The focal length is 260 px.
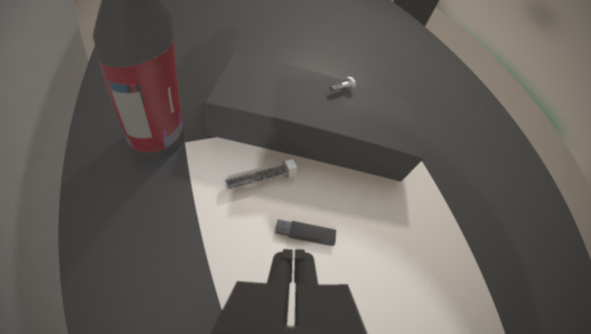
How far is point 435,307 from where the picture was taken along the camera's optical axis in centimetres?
20.1

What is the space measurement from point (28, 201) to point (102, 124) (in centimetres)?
44.3

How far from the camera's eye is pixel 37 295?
1.015ft

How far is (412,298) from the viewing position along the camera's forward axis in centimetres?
20.3

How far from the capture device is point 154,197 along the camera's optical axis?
0.672ft

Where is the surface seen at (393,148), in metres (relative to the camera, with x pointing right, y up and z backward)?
(0.094, 0.018, -0.237)

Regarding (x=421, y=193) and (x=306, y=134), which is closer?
(x=306, y=134)

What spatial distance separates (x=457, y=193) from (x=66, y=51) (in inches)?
45.99

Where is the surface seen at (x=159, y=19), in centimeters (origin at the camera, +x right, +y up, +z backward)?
(-8.6, 9.4, -13.2)

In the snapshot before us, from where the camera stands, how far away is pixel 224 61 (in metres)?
0.33

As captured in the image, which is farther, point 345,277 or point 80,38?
point 80,38

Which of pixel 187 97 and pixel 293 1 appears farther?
pixel 293 1

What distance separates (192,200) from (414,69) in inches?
18.01

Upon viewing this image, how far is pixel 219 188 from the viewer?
22.5cm

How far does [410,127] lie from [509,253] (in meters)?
0.23

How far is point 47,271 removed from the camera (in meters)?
0.38

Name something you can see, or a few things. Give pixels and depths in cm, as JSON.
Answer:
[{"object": "bottle", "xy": [141, 74], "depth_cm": 14.6}, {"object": "USB stick", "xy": [306, 232], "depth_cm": 21.3}, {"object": "bolt", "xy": [261, 176], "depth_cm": 22.9}]

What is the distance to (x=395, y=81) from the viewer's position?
0.40m
